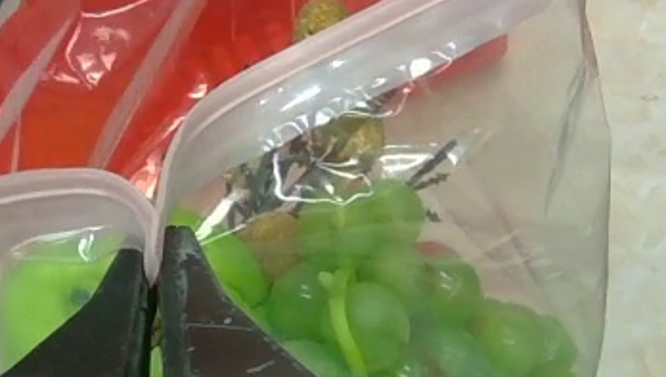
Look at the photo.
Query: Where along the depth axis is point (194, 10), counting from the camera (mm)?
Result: 247 millimetres
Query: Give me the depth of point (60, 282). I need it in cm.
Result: 14.8 centimetres
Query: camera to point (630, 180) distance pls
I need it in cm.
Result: 45.8 centimetres
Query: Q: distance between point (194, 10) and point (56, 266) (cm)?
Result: 12.3 centimetres
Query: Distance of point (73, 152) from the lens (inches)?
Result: 8.5 inches
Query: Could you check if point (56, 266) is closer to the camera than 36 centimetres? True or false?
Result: true
